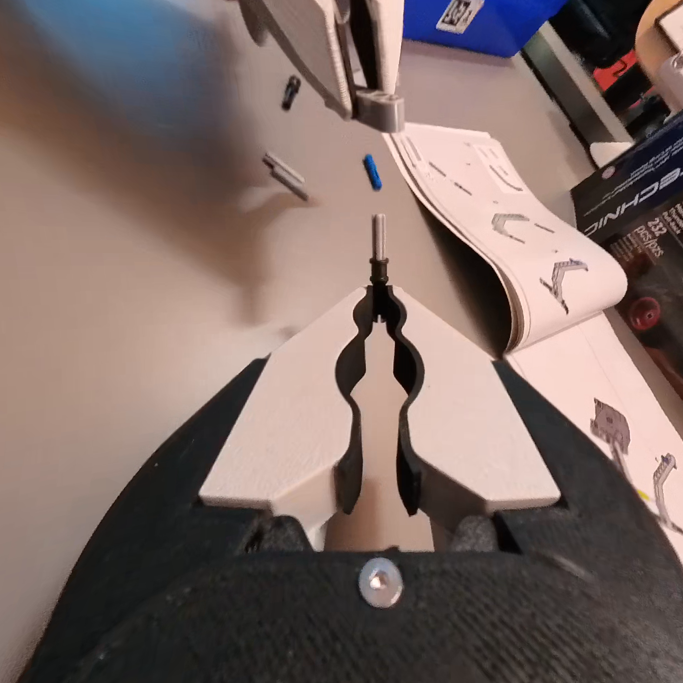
What's the camera depth reading for pixel 144,298? Answer: 150 mm.
delta depth pixel 628,96 vs pixel 350,73? Answer: 529 mm.
What's the camera depth reading for pixel 31,368? Answer: 130 mm.
